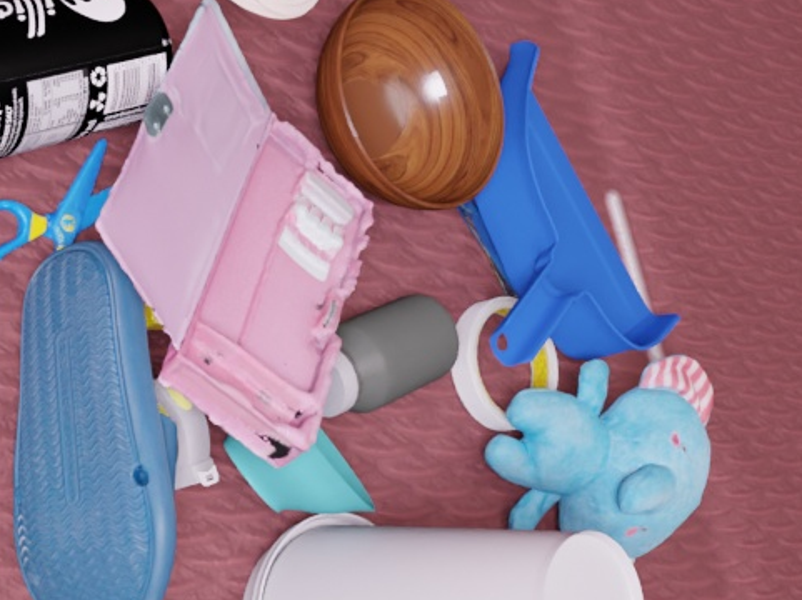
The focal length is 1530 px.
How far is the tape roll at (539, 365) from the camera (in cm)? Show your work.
Endpoints: (504, 295), (504, 433)
Physical size ≈ 9.7 cm
Size in pixels = 433 − 295 = 138 px
Distance = focal length × physical size / size in pixels = 1530 × 9.7 / 138 = 107.5 cm
